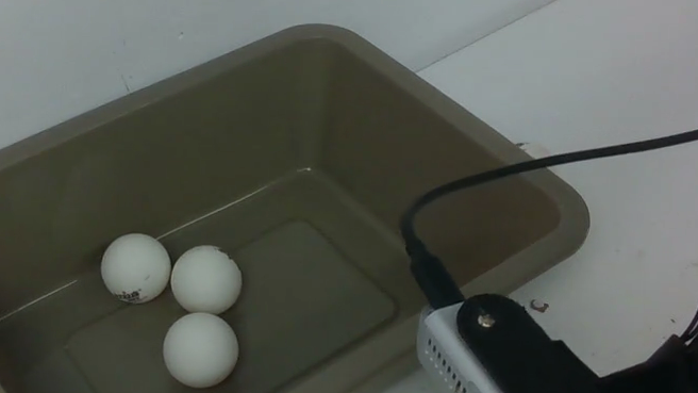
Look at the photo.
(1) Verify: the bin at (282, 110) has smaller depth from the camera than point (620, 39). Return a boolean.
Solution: true
